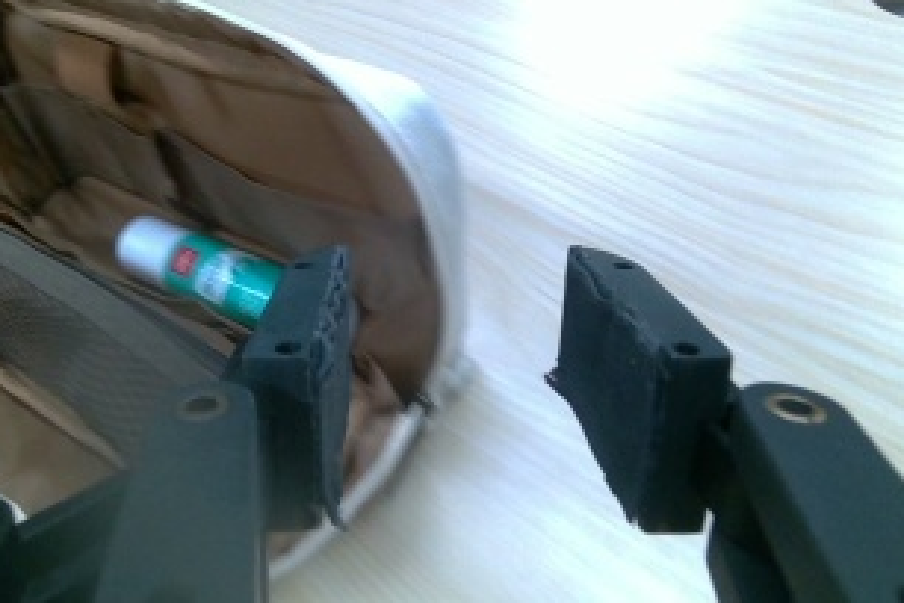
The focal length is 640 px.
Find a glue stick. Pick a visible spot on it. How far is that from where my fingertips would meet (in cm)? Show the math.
Where the fingertips would meet: pixel (451, 297), depth ≈ 11.2 cm
Glue stick: pixel (172, 255), depth ≈ 24.0 cm
Ahead = object depth − fingertip depth = 24.0 − 11.2 = 12.8 cm
Right of the fingertips ≈ -9.4 cm
Down from the fingertips ≈ -0.8 cm
Distance = √(ahead² + right² + down²) = √(12.8² + (-9.4)² + (-0.8)²) = 15.9 cm
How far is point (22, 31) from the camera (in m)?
0.23
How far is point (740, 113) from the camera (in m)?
0.28
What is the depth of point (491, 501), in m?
0.19
